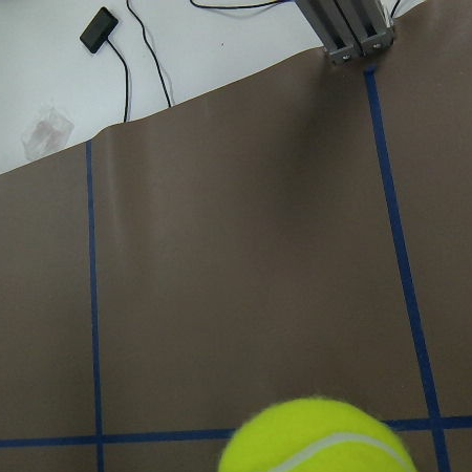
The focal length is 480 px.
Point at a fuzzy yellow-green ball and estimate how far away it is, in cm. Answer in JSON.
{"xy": [307, 450], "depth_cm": 14.0}
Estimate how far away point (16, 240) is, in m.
0.712
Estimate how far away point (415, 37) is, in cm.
48.5
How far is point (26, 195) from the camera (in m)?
0.717
